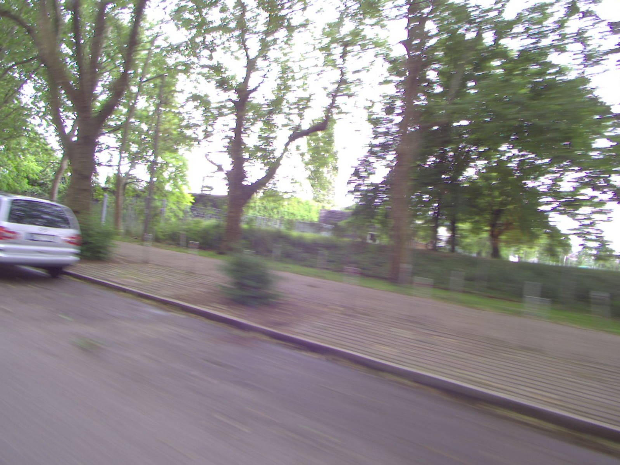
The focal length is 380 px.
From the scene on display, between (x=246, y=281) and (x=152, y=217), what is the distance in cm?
1648

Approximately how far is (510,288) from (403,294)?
14.9 ft

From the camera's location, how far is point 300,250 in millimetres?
18283

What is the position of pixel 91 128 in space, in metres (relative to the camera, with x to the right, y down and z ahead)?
(-6.59, -3.02, 11.45)

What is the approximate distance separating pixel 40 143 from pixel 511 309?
4691cm

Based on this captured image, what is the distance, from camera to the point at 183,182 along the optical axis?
1406 inches

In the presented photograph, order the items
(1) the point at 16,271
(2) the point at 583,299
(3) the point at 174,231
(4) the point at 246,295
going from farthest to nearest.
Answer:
(3) the point at 174,231 → (2) the point at 583,299 → (1) the point at 16,271 → (4) the point at 246,295

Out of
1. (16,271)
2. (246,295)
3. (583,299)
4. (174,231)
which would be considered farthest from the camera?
(174,231)

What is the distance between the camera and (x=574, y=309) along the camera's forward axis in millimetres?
12049

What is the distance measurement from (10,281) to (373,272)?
38.7ft

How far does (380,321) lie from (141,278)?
6.04m

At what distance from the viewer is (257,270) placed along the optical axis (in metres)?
7.89

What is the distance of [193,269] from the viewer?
12291mm

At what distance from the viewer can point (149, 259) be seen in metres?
13.6

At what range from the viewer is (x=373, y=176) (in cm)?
2419

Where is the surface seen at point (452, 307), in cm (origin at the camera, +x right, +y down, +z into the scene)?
(396, 201, 1068)

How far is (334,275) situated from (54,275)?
931 cm

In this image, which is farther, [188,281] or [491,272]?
[491,272]

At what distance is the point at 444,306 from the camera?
424 inches

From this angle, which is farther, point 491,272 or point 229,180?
point 229,180

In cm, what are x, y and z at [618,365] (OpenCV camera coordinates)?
(521, 218, 656)

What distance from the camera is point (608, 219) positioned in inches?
842

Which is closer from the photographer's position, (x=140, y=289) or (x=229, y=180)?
(x=140, y=289)
